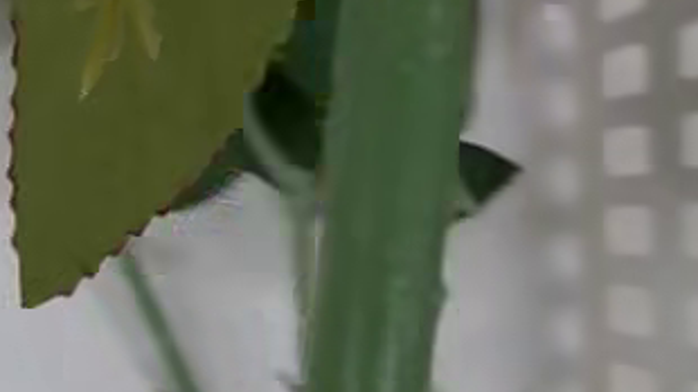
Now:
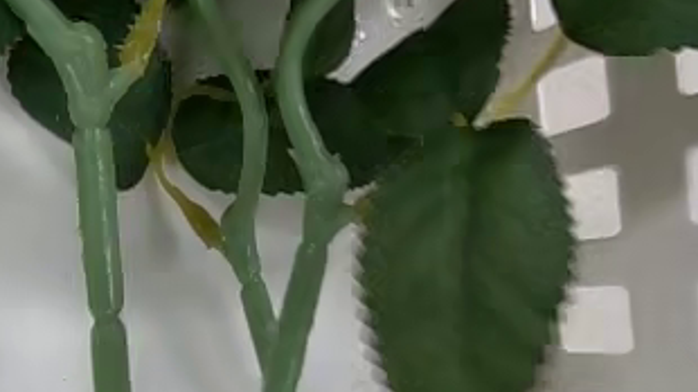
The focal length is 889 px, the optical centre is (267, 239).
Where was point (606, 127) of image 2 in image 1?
[651, 181]
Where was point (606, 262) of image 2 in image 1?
[647, 275]
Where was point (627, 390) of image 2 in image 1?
[655, 364]
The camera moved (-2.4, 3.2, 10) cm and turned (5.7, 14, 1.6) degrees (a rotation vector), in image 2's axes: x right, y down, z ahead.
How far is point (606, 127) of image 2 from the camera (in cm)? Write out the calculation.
In image 1: (651, 181)
Lens distortion: small
With the camera's turn undone = (651, 181) rotated by (-5.7, -14, -1.6) degrees = (413, 264)
Shift in x = 413 - 606 = -193 px
Pixels from centre = 413 - 267 = 146 px
Depth = (focal length × move right - pixels from centre × move ahead) / shift = (889 × (-2.4) - 146 × 10) / (-193) = (-2133.6 - 1460) / (-193) = -3593.6 / (-193) = 18.6 cm
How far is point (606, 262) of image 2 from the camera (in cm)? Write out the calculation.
In image 1: (647, 275)
Lens distortion: small
With the camera's turn undone = (647, 275) rotated by (-5.7, -14, -1.6) degrees = (414, 352)
Shift in x = 414 - 606 = -192 px
Pixels from centre = 414 - 267 = 147 px
Depth = (focal length × move right - pixels from centre × move ahead) / shift = (889 × (-2.4) - 147 × 10) / (-192) = (-2133.6 - 1470) / (-192) = -3603.6 / (-192) = 18.8 cm
